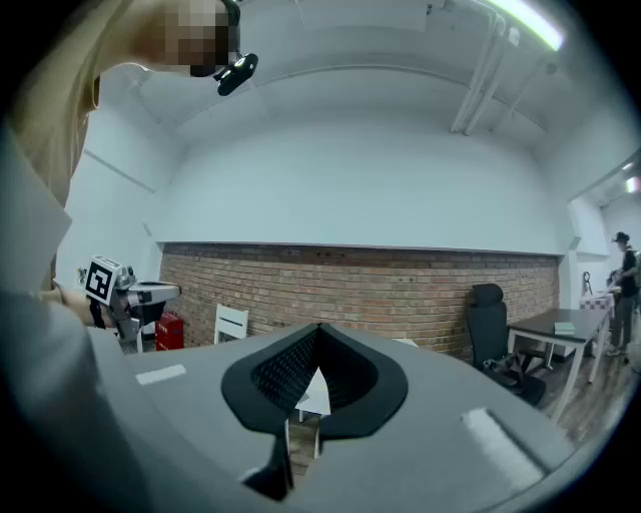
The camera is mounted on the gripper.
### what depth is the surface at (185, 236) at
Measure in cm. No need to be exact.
132 centimeters

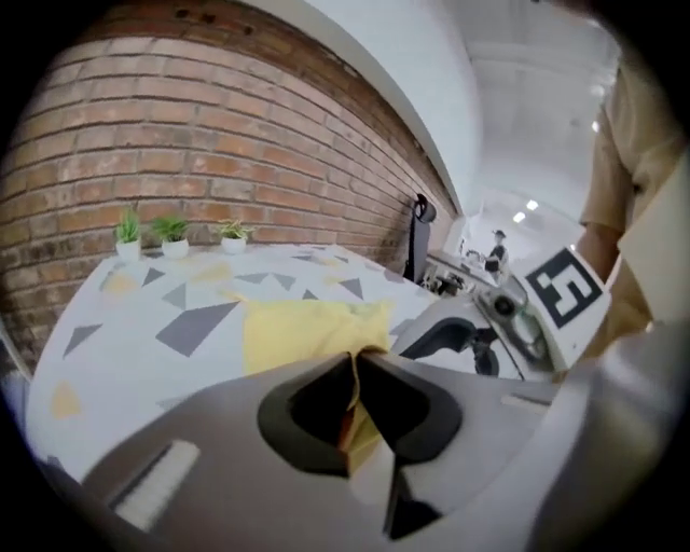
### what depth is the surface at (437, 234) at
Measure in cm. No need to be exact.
185 centimeters

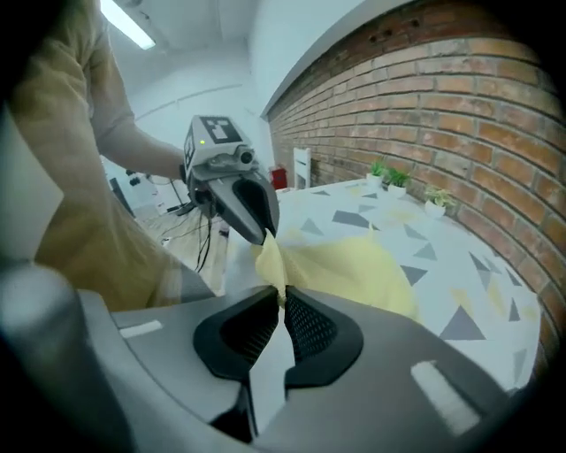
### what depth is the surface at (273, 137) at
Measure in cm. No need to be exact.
201 centimeters

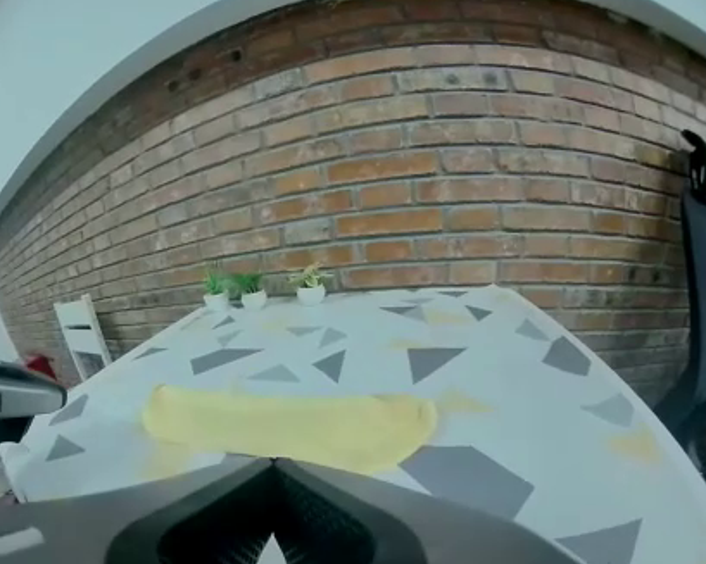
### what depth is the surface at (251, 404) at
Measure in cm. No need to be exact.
24 centimeters

